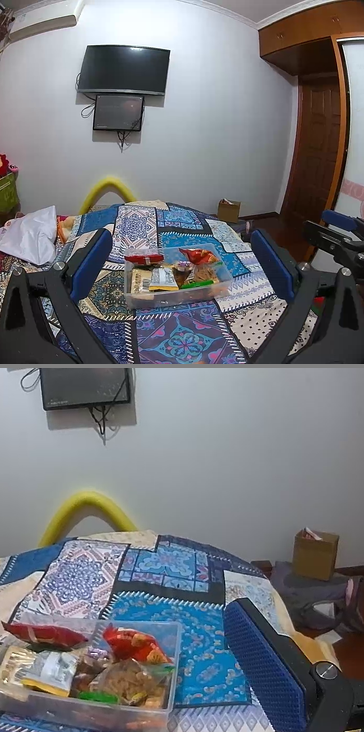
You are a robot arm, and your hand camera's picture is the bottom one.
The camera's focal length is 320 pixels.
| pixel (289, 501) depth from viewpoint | 5ft |
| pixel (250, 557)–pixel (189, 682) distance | 4ft |
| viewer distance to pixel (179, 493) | 5ft |
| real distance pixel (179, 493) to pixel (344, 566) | 4ft |
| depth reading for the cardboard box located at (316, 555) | 4ft |
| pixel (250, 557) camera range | 6ft |
